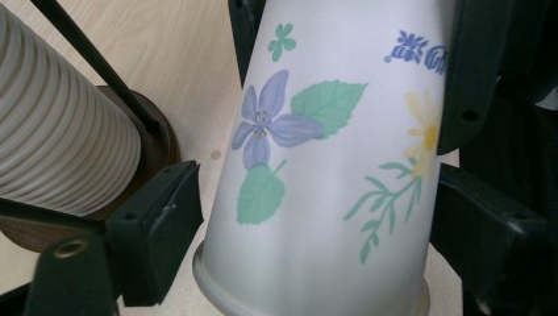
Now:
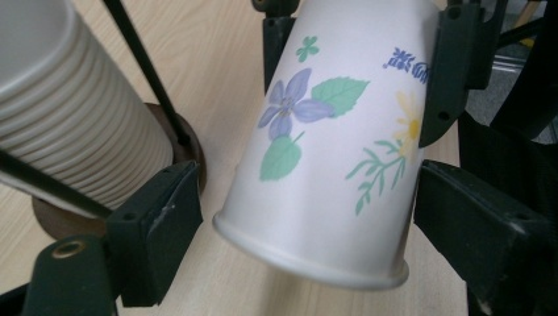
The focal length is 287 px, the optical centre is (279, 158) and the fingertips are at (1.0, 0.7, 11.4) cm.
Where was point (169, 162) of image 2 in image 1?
[136, 153]
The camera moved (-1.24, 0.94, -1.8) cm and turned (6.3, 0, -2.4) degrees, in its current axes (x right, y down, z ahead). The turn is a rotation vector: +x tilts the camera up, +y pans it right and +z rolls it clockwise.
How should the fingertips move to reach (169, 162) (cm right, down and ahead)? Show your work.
Match in image 1: (136, 153)
Lens distortion: small
With the camera's turn undone = (136, 153) rotated by (-6.3, 0, 2.4) degrees = (135, 179)
Parallax in x = 135 - 169 = -34 px
Pixels from centre = 135 - 279 = -144 px
Depth = (focal length × move right - pixels from centre × move ahead) / parallax = (287 × (-1.24) - (-144) × (-1.8)) / (-34) = (-355.88 - 259.2) / (-34) = -615.08 / (-34) = 18.1 cm
Right of the camera = (x - centre x) × depth / focal length = (169 - 279) × 18.1 / 287 = -6.9 cm
Down from the camera = (y - centre y) × depth / focal length = (162 - 158) × 18.1 / 287 = 0.3 cm
Offset = (right, down, depth) - fingertips = (-6.9, 0.3, 18.1) - (1.0, 0.7, 11.4) = (-7.9, -0.4, 6.7) cm
Between the fingers? no
